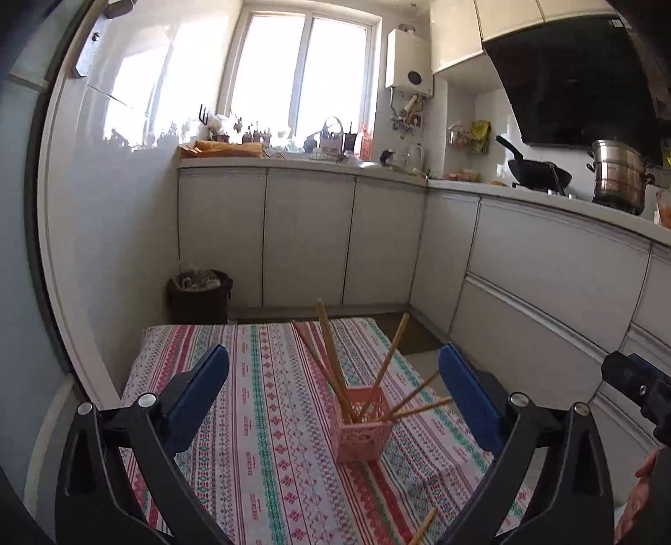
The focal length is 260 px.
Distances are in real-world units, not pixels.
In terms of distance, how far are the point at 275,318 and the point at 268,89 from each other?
1.49 m

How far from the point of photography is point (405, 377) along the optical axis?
49.0cm

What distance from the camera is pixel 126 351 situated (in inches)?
18.87

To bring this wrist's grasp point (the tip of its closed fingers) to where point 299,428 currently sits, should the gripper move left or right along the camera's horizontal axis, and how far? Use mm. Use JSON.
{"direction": "left", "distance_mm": 56}

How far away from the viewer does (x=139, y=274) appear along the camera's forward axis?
60.1 centimetres

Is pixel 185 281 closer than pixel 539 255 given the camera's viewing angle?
No

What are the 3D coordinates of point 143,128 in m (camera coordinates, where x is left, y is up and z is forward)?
(0.541, 0.413, 0.490)

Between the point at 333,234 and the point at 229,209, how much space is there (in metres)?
0.47

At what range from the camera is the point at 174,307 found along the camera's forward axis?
84.0cm

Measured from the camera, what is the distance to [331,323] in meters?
0.66

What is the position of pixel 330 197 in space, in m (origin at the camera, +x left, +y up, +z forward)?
(0.022, 0.336, 1.096)

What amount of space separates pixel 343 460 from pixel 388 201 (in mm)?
1096

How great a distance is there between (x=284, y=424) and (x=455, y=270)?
94.8cm

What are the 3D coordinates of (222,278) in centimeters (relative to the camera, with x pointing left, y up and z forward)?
(46.5, -1.9, 99.9)

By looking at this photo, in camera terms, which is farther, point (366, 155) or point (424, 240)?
point (366, 155)

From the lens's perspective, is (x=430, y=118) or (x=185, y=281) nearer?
(x=185, y=281)

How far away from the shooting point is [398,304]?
1.40 m

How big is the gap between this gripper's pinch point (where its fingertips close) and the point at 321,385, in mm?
365

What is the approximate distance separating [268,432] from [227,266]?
0.88 meters

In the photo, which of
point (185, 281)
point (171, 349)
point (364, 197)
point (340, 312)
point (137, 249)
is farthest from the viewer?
point (340, 312)

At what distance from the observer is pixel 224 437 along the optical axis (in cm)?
30.4

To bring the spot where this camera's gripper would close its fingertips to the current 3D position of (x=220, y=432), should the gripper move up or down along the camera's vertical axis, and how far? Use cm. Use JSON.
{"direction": "down", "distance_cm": 20.5}

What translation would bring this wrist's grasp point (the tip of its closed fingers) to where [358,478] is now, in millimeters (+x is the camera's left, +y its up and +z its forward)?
(-32, -243, 140)

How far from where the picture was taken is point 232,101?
4.414ft

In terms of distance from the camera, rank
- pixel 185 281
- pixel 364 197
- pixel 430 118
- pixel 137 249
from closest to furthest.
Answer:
pixel 137 249 → pixel 185 281 → pixel 364 197 → pixel 430 118

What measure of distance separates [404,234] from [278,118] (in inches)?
44.67

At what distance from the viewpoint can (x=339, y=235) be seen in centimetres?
116.7
